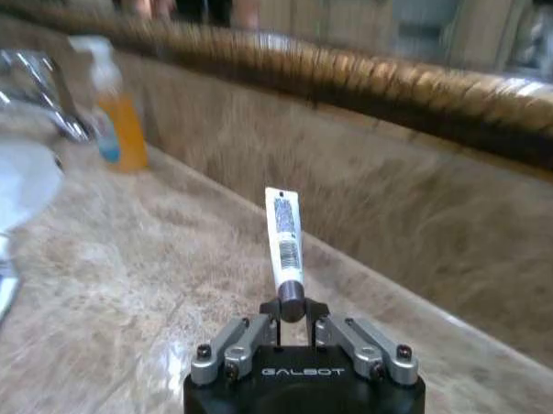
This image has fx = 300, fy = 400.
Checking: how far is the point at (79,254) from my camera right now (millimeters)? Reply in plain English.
The point at (79,254) appears at a camera distance of 370 millimeters.
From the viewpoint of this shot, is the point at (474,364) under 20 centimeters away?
no
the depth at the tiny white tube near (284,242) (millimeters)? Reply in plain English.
The distance between the lens and the tiny white tube near (284,242) is 246 millimeters.
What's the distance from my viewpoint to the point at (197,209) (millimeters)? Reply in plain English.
The distance between the lens and the point at (197,209) is 445 millimeters.
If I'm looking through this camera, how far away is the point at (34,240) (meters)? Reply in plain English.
The z-distance from the camera to the point at (34,240) is 0.389 meters.
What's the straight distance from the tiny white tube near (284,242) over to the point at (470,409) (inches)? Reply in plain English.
Measured in 3D, the distance from the tiny white tube near (284,242) to the point at (470,409) is 7.3 inches.
